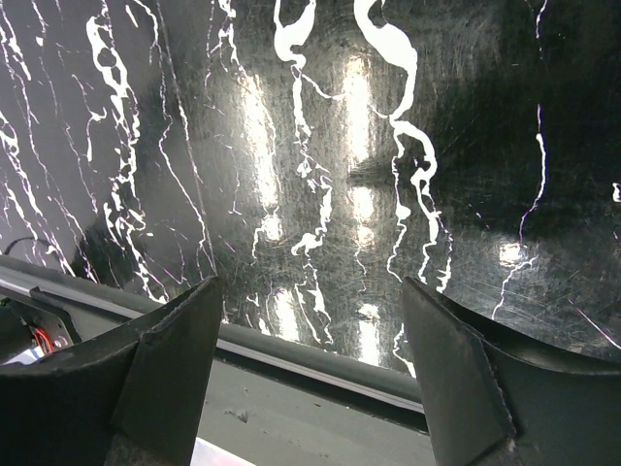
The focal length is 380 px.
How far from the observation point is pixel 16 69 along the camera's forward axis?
268mm

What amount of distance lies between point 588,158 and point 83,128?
29.2cm

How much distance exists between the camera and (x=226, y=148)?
0.690 ft

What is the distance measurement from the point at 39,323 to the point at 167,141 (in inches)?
13.59

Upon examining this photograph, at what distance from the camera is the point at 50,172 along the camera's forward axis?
305 millimetres

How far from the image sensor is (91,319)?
15.20 inches

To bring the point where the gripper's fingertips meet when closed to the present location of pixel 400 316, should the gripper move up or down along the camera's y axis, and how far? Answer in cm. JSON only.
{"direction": "down", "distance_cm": 2.3}

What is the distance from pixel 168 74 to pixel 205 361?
0.525 feet

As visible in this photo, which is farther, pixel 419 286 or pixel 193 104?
pixel 193 104

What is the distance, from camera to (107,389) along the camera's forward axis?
2.68 inches

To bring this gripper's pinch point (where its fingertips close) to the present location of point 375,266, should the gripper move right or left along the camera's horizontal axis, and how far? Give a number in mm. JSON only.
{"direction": "right", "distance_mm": 33}

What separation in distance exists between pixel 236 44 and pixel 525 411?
184 mm

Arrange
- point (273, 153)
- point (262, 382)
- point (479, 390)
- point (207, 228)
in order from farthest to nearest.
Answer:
point (262, 382) > point (207, 228) > point (273, 153) > point (479, 390)

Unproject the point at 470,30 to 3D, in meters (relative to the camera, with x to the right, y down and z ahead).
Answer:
(0.056, -0.074, 0.135)

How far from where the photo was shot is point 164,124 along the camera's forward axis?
0.224 metres

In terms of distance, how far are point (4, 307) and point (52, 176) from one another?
234mm

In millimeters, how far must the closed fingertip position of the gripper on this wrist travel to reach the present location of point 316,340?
104

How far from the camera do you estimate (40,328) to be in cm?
43.6

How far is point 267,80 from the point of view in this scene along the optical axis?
0.181 metres

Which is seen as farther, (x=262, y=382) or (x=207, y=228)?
(x=262, y=382)

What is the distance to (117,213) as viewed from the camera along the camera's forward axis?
28.6 cm

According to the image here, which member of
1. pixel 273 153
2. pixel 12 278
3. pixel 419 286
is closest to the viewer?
pixel 419 286

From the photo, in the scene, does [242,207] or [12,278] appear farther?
[12,278]

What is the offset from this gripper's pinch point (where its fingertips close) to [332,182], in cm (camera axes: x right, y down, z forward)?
(1.1, -4.7, 3.9)

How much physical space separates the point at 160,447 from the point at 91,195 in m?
0.257

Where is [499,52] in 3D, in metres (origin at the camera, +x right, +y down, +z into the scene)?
(0.066, -0.066, 0.134)

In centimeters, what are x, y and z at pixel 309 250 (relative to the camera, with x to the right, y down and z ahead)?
(-0.3, 0.8, 21.4)
